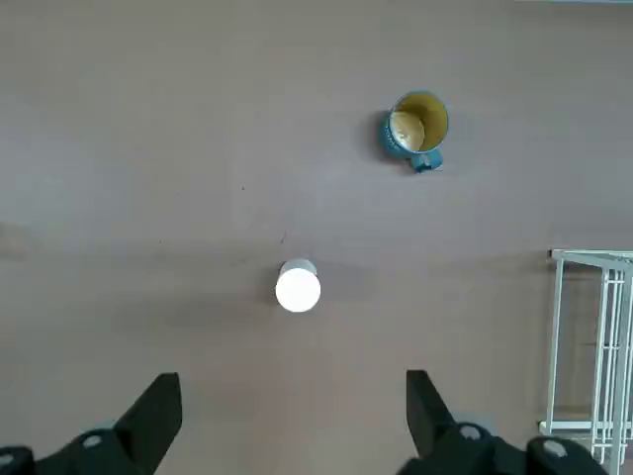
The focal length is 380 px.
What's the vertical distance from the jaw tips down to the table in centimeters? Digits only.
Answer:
45.0
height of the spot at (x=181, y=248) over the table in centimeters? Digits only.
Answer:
0.0
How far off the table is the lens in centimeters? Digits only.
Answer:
60.0
